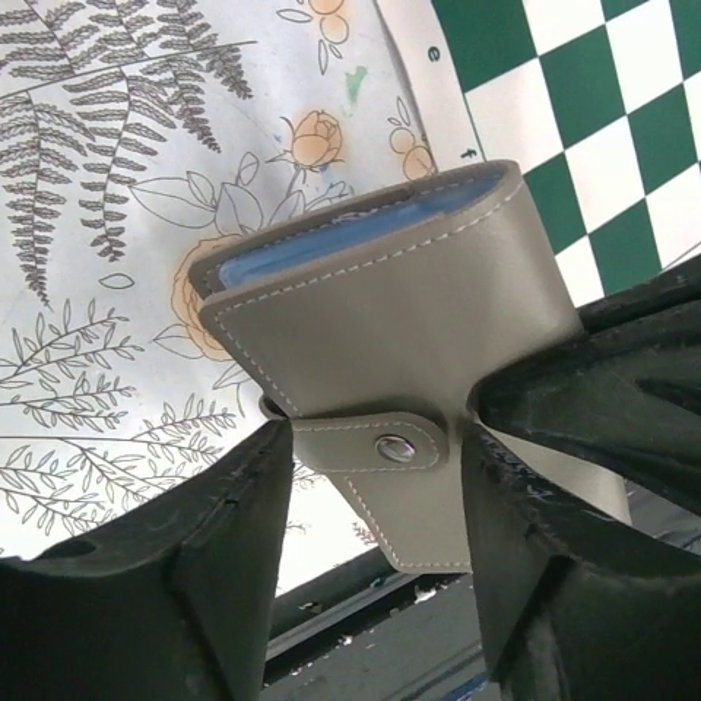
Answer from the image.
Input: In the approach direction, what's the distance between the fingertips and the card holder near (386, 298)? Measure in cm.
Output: approx. 0.8 centimetres
